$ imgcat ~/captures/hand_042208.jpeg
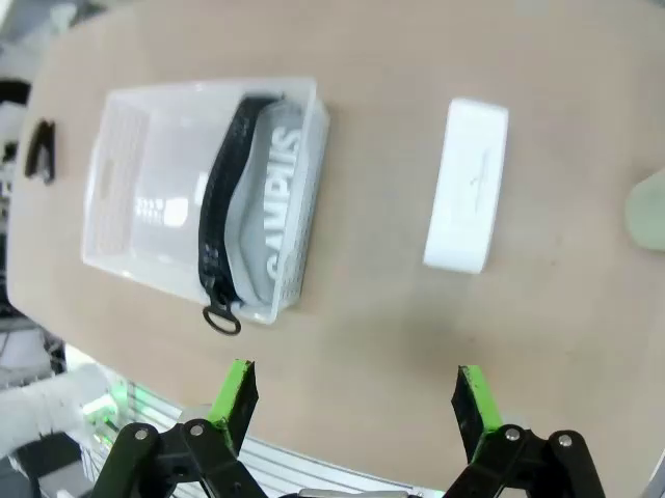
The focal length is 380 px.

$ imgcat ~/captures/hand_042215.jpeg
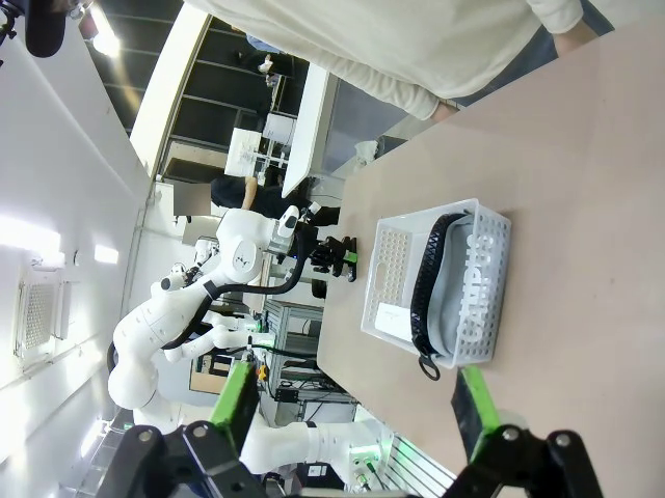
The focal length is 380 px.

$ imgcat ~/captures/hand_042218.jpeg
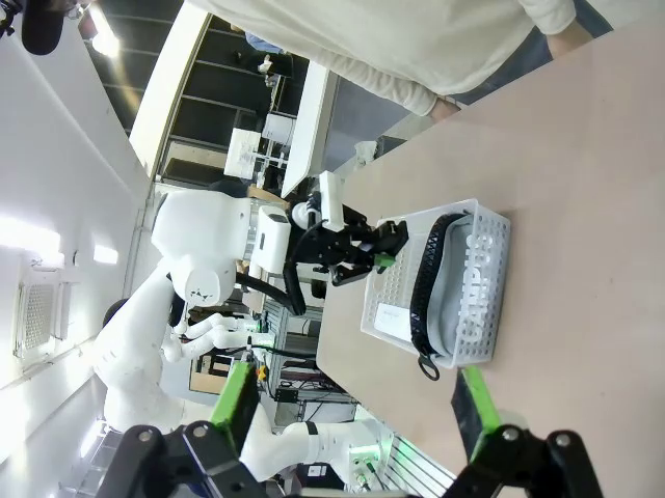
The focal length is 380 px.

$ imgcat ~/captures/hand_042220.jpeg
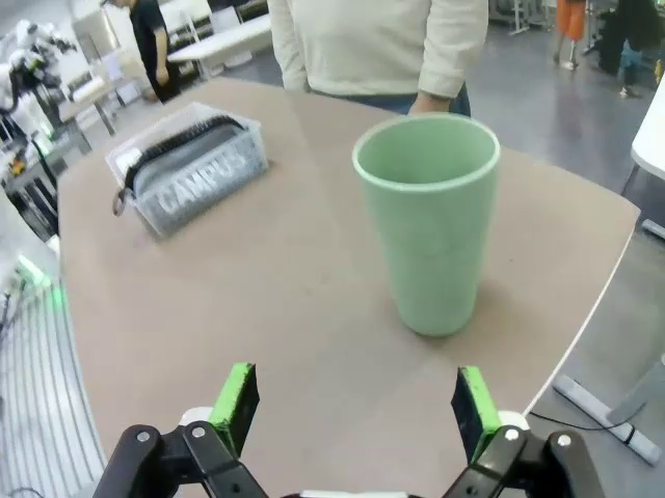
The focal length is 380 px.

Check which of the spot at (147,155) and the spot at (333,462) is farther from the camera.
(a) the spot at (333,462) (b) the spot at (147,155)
b
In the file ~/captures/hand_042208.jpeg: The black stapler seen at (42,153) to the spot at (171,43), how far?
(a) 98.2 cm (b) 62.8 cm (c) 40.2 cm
c
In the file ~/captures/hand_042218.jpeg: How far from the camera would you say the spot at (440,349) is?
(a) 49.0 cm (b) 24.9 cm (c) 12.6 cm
a
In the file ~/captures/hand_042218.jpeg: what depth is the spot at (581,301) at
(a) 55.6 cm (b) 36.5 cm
b
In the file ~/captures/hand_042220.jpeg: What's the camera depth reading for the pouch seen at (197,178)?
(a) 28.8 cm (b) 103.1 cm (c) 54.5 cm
c
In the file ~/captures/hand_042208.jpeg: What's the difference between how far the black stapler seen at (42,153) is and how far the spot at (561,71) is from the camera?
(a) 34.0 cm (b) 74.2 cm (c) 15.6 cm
a
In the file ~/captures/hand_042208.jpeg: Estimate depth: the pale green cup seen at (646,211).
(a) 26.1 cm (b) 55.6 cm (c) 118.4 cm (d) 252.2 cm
a
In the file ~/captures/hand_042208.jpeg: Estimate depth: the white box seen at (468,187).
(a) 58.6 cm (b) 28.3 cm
b
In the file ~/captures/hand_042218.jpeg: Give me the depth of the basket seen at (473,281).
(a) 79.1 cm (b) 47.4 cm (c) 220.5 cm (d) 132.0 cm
b
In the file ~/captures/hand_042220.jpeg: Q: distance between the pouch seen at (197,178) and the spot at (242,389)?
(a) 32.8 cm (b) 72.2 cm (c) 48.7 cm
c
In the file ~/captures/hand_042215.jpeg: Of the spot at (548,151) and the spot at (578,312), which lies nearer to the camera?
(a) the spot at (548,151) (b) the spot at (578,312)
b
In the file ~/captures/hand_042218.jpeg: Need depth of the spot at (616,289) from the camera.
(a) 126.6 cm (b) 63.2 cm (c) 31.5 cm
c
